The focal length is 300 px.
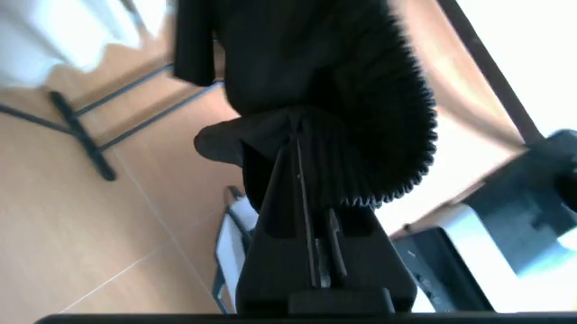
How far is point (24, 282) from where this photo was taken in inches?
41.23

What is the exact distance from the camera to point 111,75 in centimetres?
117.2

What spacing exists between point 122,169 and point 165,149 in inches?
7.04

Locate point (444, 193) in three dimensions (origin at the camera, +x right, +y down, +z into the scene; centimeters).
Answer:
(74.0, 15.1, 137.1)

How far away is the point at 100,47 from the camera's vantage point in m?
1.163

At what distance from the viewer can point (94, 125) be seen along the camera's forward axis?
44.84 inches

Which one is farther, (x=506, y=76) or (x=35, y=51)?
(x=506, y=76)

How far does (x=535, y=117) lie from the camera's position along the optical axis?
138.7 cm

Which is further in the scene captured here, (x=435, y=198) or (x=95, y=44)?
(x=435, y=198)

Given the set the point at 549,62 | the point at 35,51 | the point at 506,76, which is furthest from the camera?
the point at 506,76

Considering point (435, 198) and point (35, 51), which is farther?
point (435, 198)

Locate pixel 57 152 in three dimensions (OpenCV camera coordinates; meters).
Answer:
(-0.876, -0.035, 1.113)

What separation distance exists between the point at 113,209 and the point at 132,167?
17.2cm

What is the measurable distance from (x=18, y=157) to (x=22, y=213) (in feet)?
0.686

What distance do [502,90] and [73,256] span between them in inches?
79.20

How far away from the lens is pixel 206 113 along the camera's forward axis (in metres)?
1.222

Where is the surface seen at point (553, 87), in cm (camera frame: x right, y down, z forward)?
(114.3, -31.8, 125.5)

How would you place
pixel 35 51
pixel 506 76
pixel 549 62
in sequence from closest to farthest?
pixel 35 51
pixel 549 62
pixel 506 76

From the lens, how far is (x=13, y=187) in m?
1.078

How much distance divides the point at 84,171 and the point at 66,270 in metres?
0.370

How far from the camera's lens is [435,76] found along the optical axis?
1.438m

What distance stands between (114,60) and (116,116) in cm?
23.2

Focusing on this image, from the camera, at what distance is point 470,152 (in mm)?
1419
